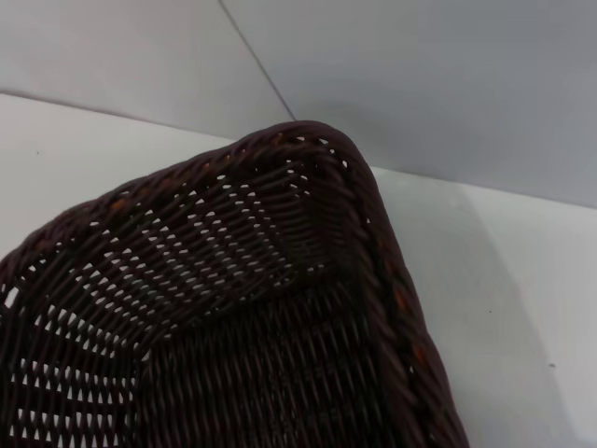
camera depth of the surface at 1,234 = 47 cm
